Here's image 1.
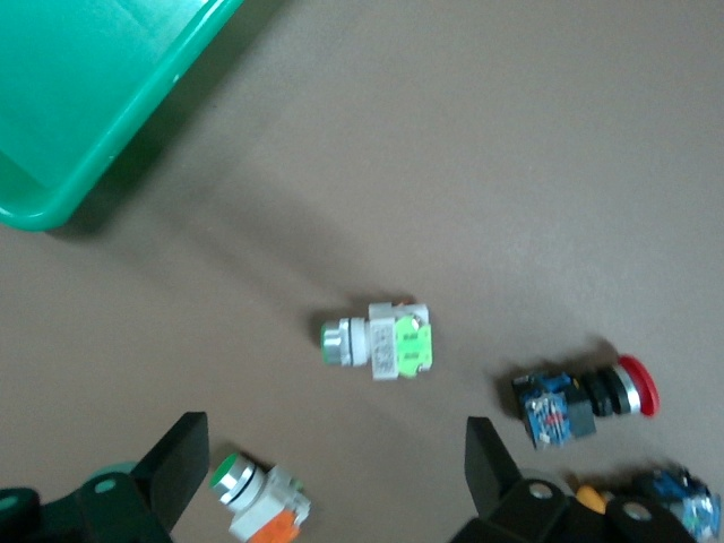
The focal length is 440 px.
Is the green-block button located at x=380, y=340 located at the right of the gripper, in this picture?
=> Yes.
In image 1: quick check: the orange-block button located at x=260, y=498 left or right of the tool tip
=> Left.
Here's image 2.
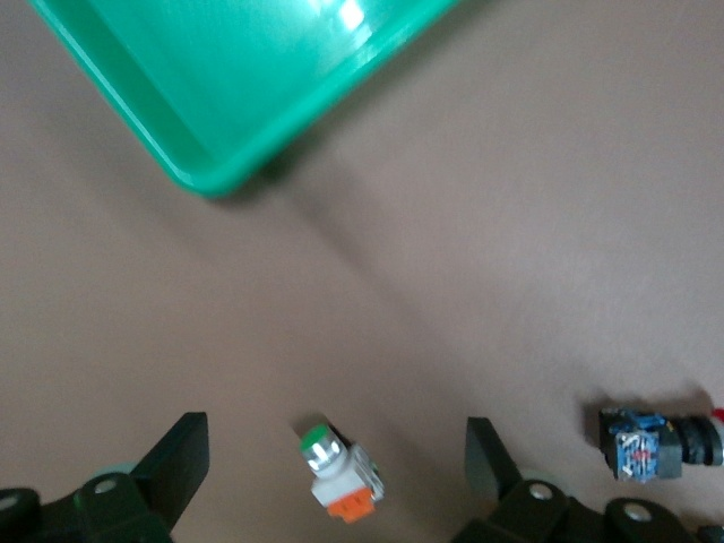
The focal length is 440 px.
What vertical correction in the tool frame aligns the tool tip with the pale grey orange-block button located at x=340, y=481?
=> Down: 8.5 centimeters.
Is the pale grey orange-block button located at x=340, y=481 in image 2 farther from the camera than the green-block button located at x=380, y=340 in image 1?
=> Yes.
